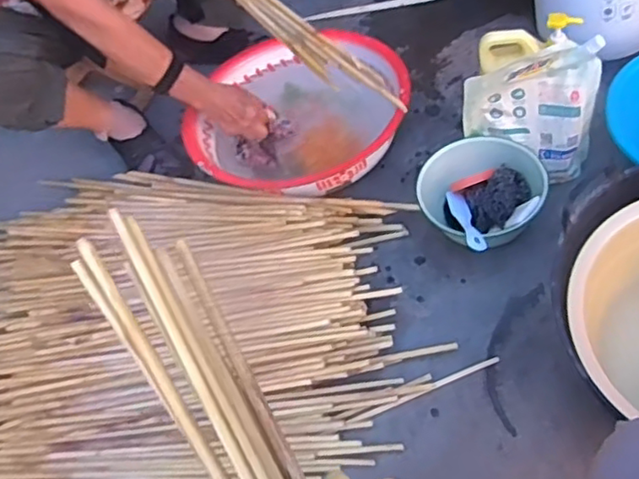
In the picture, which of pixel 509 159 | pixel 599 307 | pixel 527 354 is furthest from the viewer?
pixel 509 159

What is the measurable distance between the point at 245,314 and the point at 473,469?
0.365m

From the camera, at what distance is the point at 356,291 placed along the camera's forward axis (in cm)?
91.0

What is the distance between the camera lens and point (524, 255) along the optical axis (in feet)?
3.069

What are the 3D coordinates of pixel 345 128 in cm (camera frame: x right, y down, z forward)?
(5.3, -19.6, 113.6)

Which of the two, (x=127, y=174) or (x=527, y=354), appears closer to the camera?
(x=527, y=354)

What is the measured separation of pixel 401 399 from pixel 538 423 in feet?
0.612

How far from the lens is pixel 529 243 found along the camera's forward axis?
94.3 cm

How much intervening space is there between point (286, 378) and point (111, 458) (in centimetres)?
24.7

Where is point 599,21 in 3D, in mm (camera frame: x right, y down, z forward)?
(493, -387, 1037)

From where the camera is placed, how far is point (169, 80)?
1050mm

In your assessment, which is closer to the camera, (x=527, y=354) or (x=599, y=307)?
(x=599, y=307)

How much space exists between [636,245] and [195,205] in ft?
2.291

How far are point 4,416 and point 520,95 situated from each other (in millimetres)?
848

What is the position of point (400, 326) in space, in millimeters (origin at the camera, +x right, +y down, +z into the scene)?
(123, 129, 936)

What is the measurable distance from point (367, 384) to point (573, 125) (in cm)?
49.2

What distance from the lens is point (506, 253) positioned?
95.1 cm

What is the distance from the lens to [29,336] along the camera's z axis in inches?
40.53

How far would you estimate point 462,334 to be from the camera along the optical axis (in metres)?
0.908

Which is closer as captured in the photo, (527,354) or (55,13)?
(527,354)

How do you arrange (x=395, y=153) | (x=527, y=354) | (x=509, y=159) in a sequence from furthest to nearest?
(x=395, y=153), (x=509, y=159), (x=527, y=354)

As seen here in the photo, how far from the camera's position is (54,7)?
3.185ft

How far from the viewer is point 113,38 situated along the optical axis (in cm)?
100.4
